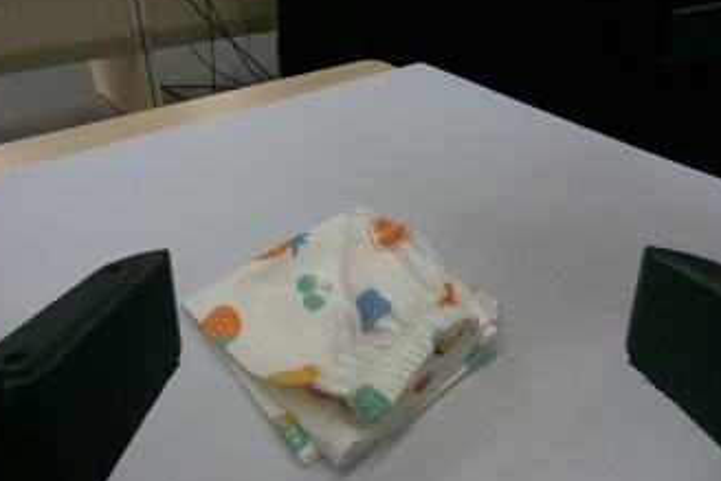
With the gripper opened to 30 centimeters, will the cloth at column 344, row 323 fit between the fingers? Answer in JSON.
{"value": true}
